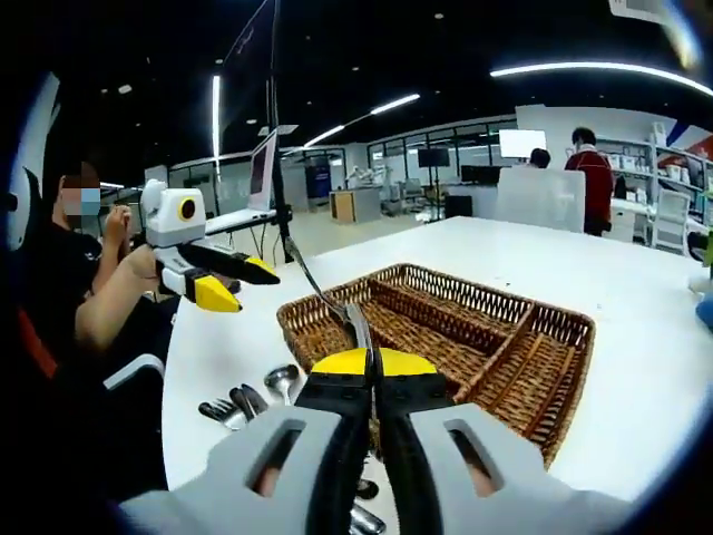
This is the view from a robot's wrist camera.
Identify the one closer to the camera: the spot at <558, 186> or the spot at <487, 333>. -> spot at <487, 333>
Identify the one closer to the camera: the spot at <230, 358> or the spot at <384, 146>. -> spot at <230, 358>
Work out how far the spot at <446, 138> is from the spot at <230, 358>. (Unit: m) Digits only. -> 5.92
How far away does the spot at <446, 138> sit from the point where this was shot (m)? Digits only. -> 5.03
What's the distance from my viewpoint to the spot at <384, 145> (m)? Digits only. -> 5.39
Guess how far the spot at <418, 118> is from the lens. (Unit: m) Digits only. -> 5.00
